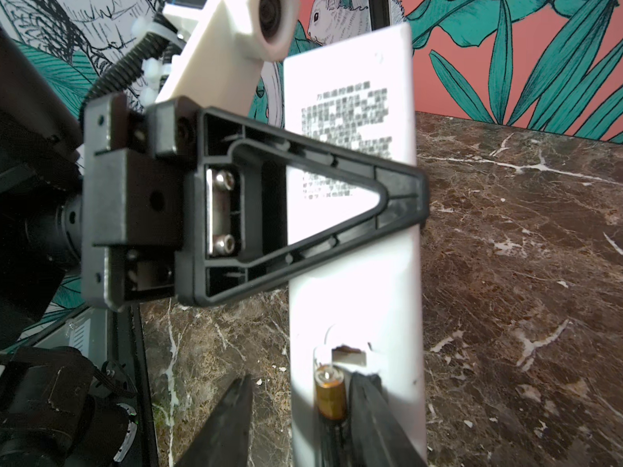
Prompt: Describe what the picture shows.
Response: Black robotic gripper parts are around a long white device with a gold and black cylinder at its lower end, above a brown marbled surface with a colourful leafy wall behind.

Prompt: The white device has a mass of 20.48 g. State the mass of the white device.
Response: The white device has a mass of 20.48 g.

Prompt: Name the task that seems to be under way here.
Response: Handling a battery at a white device

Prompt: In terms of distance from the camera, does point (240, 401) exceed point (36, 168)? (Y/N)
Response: N

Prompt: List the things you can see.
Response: A long white device with printed markings, a gold and black cylinder like a battery, black gripper parts, a brown marbled surface and a leaf-patterned wall are in view.

